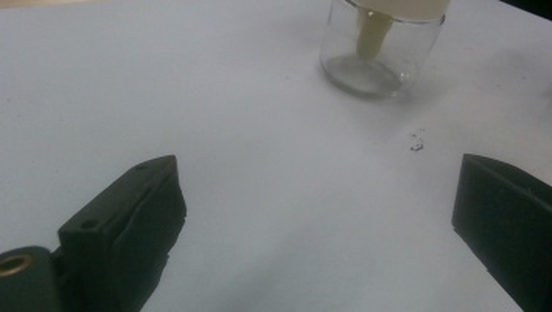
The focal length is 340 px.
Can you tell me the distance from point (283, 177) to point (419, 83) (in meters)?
0.18

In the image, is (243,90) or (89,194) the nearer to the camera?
(89,194)

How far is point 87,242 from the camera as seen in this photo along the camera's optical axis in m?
0.06

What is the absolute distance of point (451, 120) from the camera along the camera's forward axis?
0.27 metres

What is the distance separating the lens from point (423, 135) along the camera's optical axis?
24.9 centimetres

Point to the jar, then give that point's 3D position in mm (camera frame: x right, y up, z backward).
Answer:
(381, 38), at (74, 83, -233)

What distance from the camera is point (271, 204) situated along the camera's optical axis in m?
0.19

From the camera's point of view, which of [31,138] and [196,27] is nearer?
[31,138]

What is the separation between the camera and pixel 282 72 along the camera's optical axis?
283 millimetres

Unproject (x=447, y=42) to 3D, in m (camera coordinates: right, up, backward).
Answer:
(0.195, 0.130, -0.375)

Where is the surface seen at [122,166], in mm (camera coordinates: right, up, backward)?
(-87, -6, -191)

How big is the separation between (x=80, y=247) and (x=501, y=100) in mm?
348

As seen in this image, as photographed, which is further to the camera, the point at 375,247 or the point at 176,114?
the point at 176,114

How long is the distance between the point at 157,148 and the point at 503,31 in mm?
454

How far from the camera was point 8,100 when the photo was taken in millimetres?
217

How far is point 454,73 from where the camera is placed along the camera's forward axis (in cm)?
32.4

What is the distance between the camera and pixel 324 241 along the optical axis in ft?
0.57

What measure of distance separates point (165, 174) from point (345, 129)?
17.7cm
